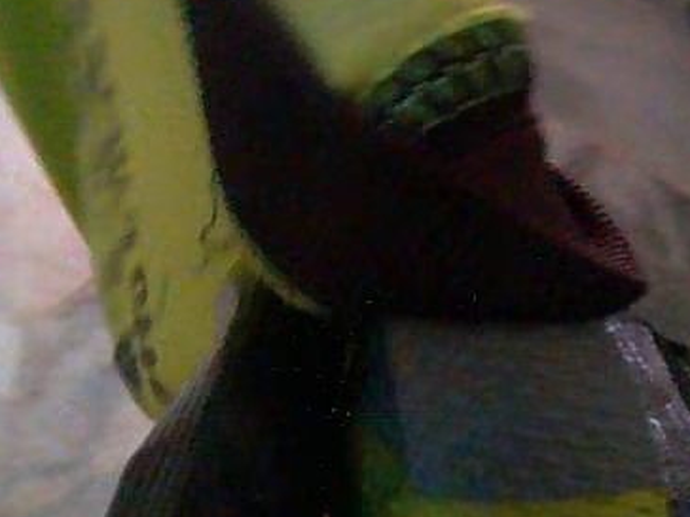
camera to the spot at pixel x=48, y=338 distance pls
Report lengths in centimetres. 83.2 cm
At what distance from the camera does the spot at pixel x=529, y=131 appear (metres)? 0.063 m
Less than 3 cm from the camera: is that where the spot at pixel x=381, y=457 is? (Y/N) N
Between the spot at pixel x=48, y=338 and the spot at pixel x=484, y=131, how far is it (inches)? 33.3 in
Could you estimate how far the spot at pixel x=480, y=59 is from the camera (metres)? 0.060 m
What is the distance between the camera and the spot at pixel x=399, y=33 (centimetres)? 6.0 cm
